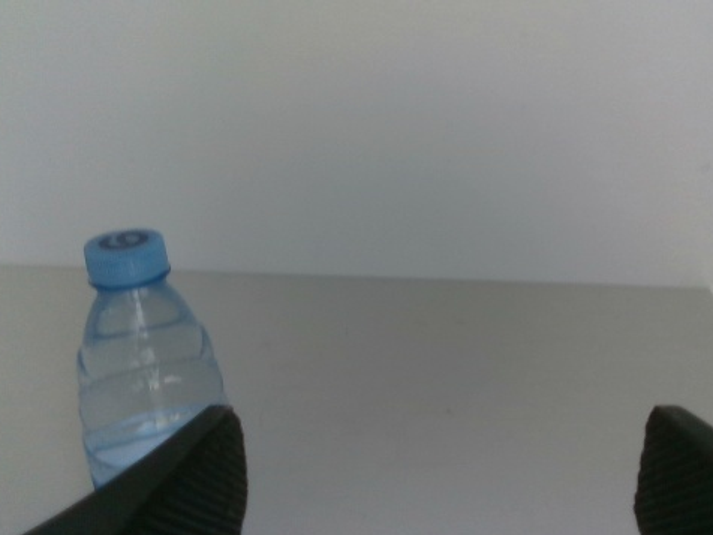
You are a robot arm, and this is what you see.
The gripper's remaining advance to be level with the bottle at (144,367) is 16.1cm.
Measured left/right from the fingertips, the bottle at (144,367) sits 12.1cm to the left.
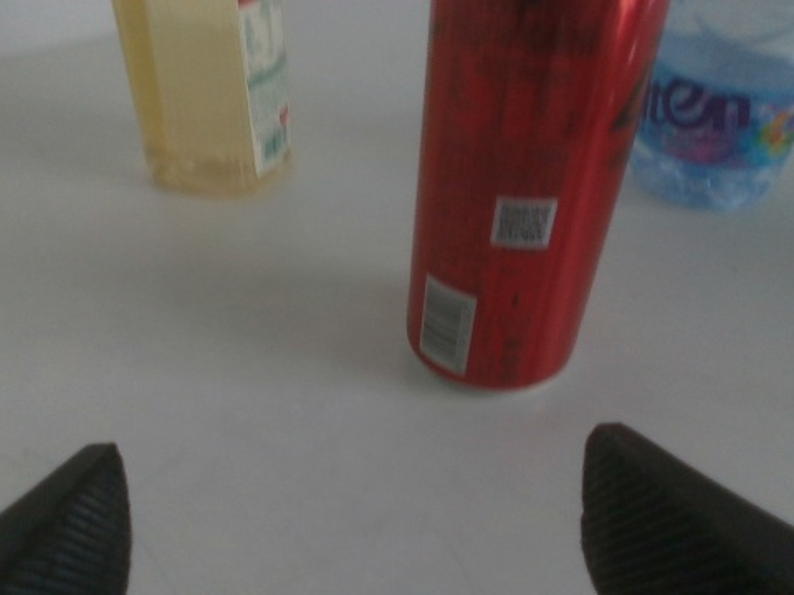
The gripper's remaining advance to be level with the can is 8.7cm.
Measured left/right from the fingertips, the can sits 4.3cm to the right.
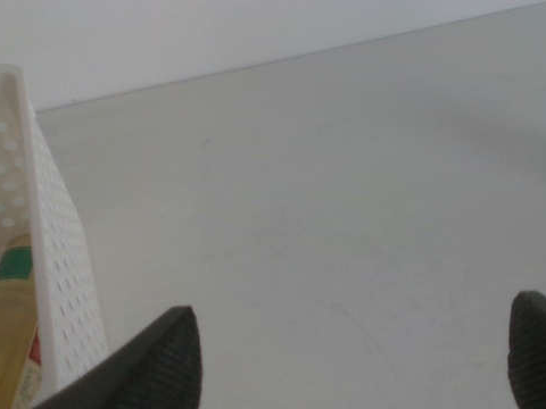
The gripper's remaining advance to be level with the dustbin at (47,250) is 11.4cm.
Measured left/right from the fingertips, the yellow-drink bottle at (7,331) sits 19.6cm to the left.
